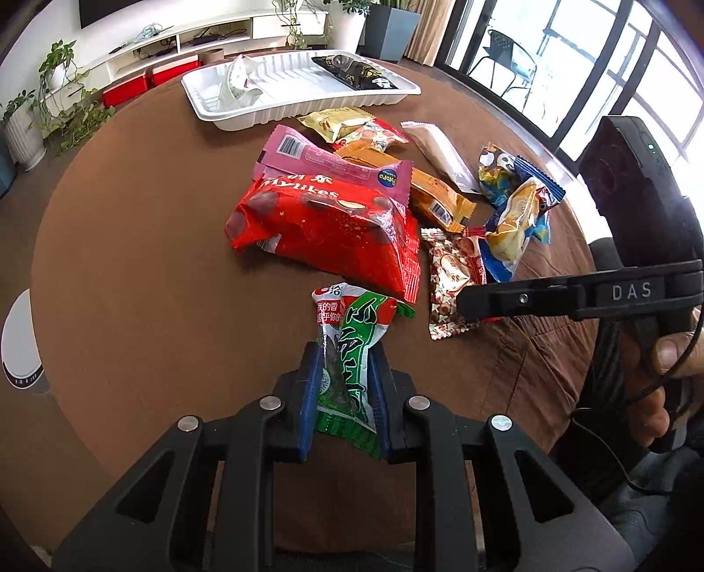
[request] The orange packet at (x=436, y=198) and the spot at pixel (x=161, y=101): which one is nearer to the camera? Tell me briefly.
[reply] Should be the orange packet at (x=436, y=198).
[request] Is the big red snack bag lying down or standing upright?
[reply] Lying down
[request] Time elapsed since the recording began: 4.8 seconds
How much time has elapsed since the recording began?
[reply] 4.8 seconds
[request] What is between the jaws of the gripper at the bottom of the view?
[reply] A green snack packet
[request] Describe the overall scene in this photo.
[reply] A brown-covered round table in a bright room holds a scatter of colourful snack packets and a white tray. Two dark gripper devices reach in, one from the bottom and one held by a hand on the right. Potted plants, a low white cabinet and large glass doors are visible in the background.
